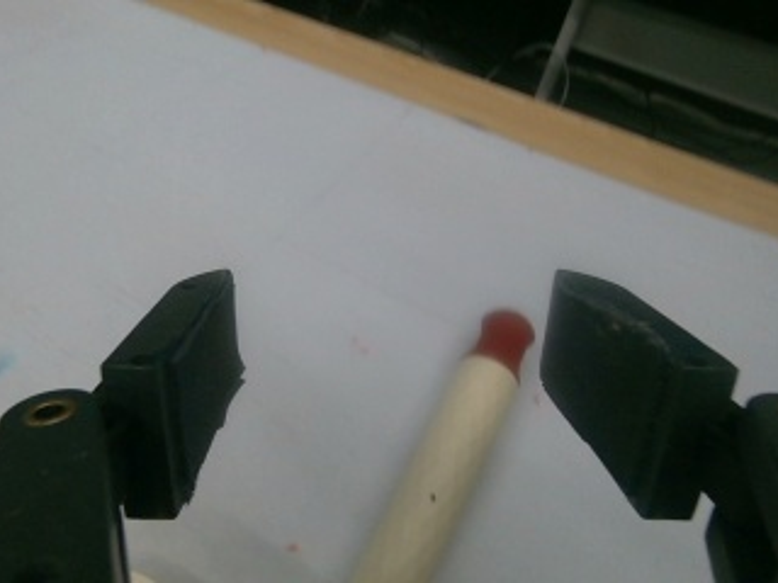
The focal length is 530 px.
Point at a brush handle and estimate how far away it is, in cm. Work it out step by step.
Location: (450, 457)
Endpoints: (421, 440), (480, 470)
Size in pixels = √((480 - 421)² + (470 - 440)²) = 66 px
Actual size ≈ 2.1 cm
Distance from the camera = focal length × actual size / size in pixels = 530 × 2.1 / 66 = 16.9 cm
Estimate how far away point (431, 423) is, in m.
0.191
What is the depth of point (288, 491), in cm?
17.8
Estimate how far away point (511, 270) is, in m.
0.253
